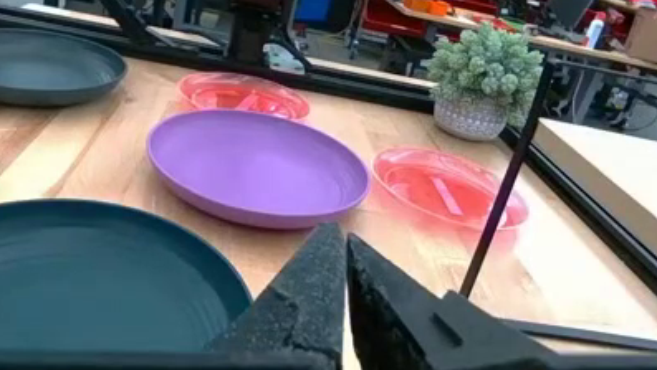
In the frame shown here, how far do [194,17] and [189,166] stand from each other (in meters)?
2.464

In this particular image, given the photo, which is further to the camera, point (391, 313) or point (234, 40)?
point (234, 40)

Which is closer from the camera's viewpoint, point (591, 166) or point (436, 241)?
point (436, 241)

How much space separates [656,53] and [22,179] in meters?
3.499

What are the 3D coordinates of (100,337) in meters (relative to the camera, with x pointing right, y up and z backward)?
(-0.117, -0.078, -0.270)

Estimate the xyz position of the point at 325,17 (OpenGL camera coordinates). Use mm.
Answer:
(-30, 1324, -4165)

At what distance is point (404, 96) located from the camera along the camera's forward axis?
2.502ft

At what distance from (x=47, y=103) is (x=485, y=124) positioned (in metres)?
0.496

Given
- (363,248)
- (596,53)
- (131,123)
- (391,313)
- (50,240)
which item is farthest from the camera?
(596,53)

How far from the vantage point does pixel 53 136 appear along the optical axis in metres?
0.453

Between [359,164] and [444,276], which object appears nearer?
[444,276]

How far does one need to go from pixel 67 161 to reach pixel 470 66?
17.76 inches

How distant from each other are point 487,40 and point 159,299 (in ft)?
1.685

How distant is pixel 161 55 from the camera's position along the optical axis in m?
0.692

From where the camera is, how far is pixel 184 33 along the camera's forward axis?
848 mm

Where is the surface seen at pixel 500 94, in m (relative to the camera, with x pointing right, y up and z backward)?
(0.198, 0.106, -0.635)

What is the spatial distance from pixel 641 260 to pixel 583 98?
3582mm

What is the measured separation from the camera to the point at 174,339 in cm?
28.1

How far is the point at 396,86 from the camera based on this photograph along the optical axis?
79.9cm

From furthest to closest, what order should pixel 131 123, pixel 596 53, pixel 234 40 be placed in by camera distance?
1. pixel 596 53
2. pixel 234 40
3. pixel 131 123

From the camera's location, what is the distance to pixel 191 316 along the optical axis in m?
0.295

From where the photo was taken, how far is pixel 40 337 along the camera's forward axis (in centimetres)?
26.1

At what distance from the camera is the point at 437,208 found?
509mm
